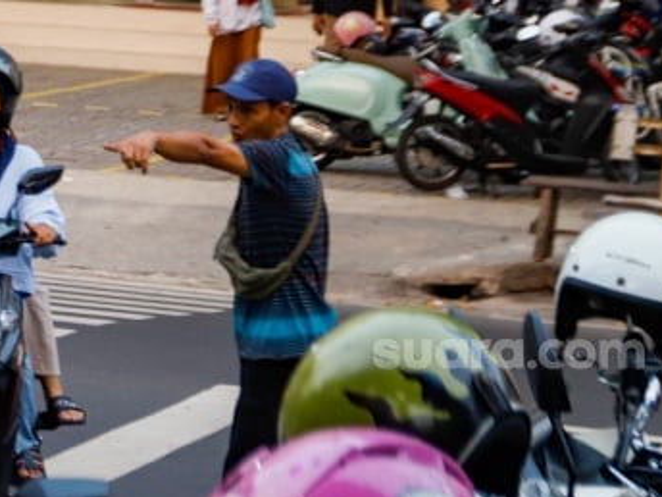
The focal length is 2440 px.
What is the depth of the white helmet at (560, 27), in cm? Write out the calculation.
Endpoints: (540, 42), (584, 15)
Actual size ≈ 40.2 cm
Size in pixels = √((584 − 540)² + (42 − 15)²) = 52 px
Depth = focal length × actual size / size in pixels = 2440 × 40.2 / 52 = 1886.3 cm
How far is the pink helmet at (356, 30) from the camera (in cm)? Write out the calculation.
Endpoints: (335, 37), (372, 17)
Actual size ≈ 33.3 cm
Size in pixels = √((372 − 335)² + (37 − 17)²) = 42 px
Depth = focal length × actual size / size in pixels = 2440 × 33.3 / 42 = 1934.6 cm
